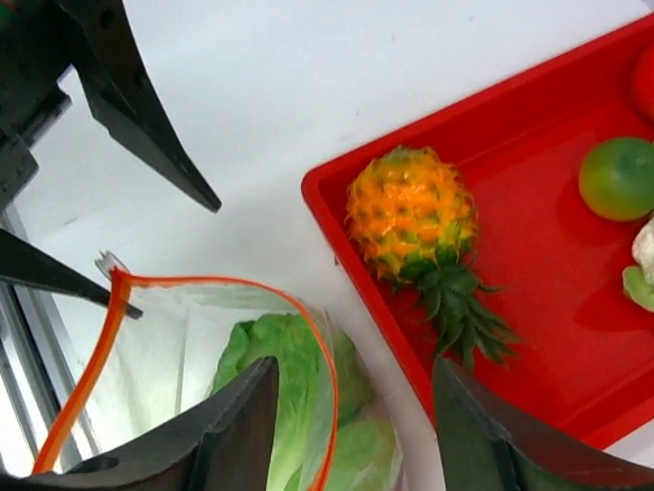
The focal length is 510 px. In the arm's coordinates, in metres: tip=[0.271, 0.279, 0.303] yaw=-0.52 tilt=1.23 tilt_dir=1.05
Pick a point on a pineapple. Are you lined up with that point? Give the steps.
Pineapple: at (411, 211)
Going straight down, the gripper lands at: (354, 434)
Offset right in the image: about 0.042 m
Offset up in the image: about 0.162 m
Image right, in the arm's axes = (cos(yaw), sin(yaw)) = (cos(-0.52), sin(-0.52)) = (0.868, -0.497)
Image up, in the arm's axes = (-sin(yaw), cos(yaw)) = (0.497, 0.868)
Move = offset right * image right + offset up * image up = 0.042 * (0.868, -0.497) + 0.162 * (0.497, 0.868) = (0.117, 0.120) m
New position = tip + move = (0.271, 0.279) + (0.117, 0.120) = (0.388, 0.399) m
Distance to move = sqrt(0.117^2 + 0.120^2) = 0.168 m
Lined up (within 0.02 m)? 0.168 >= 0.02, so no
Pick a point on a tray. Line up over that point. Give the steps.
Tray: at (602, 365)
Going straight down, the gripper lands at: (354, 434)
Offset right in the image: about 0.213 m
Offset up in the image: about 0.068 m
Image right, in the arm's axes = (cos(yaw), sin(yaw)) = (cos(-0.52), sin(-0.52)) = (0.868, -0.497)
Image up, in the arm's axes = (-sin(yaw), cos(yaw)) = (0.497, 0.868)
Move = offset right * image right + offset up * image up = 0.213 * (0.868, -0.497) + 0.068 * (0.497, 0.868) = (0.219, -0.047) m
New position = tip + move = (0.271, 0.279) + (0.219, -0.047) = (0.490, 0.232) m
Distance to move = sqrt(0.219^2 + (-0.047)^2) = 0.224 m
Lined up before moving (within 0.02 m)? 0.224 >= 0.02, so no
